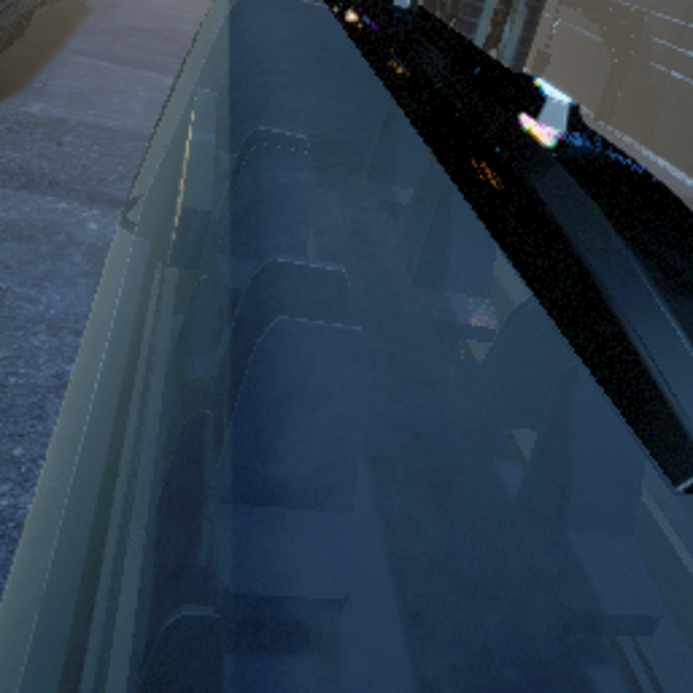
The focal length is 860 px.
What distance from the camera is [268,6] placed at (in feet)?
24.6

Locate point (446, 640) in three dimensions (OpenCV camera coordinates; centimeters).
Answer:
(41, 110, 374)

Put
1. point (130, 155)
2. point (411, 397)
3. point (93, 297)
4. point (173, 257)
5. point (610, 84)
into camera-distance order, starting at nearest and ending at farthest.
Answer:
point (173, 257)
point (411, 397)
point (93, 297)
point (130, 155)
point (610, 84)

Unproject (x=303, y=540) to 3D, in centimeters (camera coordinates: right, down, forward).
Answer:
(-13, 63, 328)

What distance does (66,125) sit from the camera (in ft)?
68.4

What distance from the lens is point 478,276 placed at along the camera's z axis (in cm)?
547

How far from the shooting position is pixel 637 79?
1295 inches

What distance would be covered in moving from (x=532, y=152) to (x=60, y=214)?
15.2 meters

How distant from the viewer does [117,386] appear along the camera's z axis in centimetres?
638

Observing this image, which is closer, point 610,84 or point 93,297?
point 93,297

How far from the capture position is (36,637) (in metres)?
4.57

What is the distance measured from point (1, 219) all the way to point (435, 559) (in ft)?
44.7

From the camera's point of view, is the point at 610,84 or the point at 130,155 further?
the point at 610,84

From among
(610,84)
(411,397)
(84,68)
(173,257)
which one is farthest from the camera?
(610,84)

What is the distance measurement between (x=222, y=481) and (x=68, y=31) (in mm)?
30054

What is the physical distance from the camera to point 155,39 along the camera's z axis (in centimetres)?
3185

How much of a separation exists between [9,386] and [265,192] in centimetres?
776

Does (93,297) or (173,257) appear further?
(93,297)

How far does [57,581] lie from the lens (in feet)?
16.0

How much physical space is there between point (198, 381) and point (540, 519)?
10.2 ft

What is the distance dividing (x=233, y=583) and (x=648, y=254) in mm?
1746

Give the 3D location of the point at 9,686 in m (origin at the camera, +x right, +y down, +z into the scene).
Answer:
(-2.74, 2.66, 8.36)

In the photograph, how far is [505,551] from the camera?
4.00 meters
